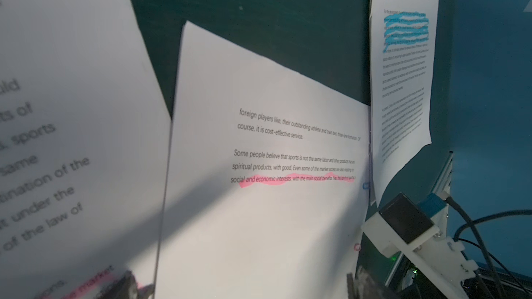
Which way is the sheet located at (37, 121) from the hand, and how far along each of the hand's axes? A rough figure will do. -> Left: 6 cm, up: 6 cm and forward: 0 cm.
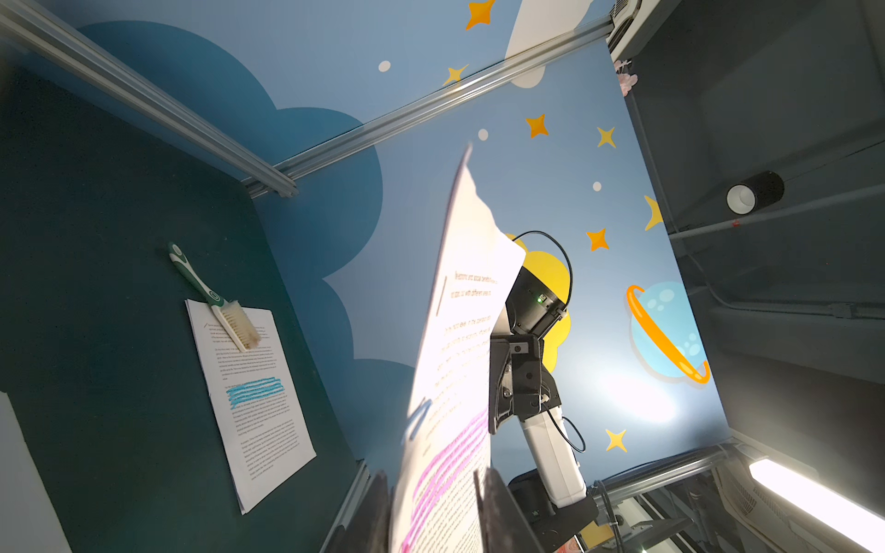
Which way is the blue paperclip located at (422, 409) from the hand, and how far along each of the hand's axes? A rough figure will do. -> Left: 0 cm, up: 3 cm and back: 0 cm.
